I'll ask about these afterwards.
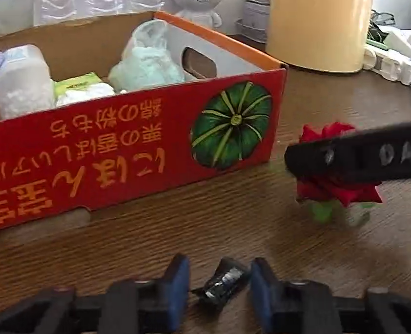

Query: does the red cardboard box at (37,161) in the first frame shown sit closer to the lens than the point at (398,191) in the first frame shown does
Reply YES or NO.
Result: YES.
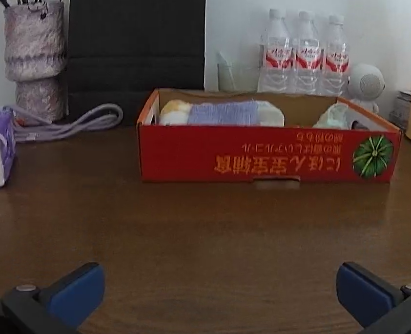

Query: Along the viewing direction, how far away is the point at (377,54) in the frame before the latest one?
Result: 46.7 centimetres.
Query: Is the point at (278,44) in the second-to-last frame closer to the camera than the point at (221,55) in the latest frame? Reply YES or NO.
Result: YES.
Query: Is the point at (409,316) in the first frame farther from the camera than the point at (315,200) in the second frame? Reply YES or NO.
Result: NO.
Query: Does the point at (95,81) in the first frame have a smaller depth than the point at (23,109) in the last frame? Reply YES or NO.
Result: YES.
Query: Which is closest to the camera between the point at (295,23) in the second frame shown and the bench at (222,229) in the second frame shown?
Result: The bench at (222,229) in the second frame shown.
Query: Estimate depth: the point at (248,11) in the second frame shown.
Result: 70.3 centimetres.
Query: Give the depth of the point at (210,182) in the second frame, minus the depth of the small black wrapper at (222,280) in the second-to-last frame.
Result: 27.3 centimetres.
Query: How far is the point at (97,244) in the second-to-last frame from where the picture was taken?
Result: 18.8 centimetres.
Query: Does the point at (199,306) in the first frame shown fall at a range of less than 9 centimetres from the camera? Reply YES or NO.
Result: NO.
